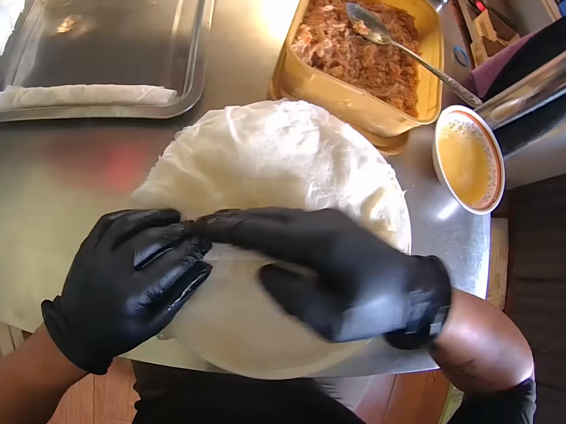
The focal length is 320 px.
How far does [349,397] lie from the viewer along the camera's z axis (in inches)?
19.10

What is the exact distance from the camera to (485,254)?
0.352 metres

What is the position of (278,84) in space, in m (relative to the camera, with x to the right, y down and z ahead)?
(-0.001, -0.131, 0.304)

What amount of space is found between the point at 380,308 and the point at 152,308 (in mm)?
151

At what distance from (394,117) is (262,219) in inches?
6.54

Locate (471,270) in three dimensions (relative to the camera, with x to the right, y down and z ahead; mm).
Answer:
(244, 72, 342)

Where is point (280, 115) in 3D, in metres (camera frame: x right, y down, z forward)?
(-0.001, -0.086, 0.273)

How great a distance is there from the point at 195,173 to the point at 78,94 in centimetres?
15.6

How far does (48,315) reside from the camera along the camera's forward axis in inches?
7.00

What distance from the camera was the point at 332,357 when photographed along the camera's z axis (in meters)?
0.270

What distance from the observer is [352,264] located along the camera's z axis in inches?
6.92

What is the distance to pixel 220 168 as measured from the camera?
0.860 feet

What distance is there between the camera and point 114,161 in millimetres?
396

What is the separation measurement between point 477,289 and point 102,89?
1.604 feet

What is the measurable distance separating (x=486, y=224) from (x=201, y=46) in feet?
1.340

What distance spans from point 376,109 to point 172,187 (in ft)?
0.643

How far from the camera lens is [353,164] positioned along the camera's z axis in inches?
11.11

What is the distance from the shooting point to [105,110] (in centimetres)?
27.1
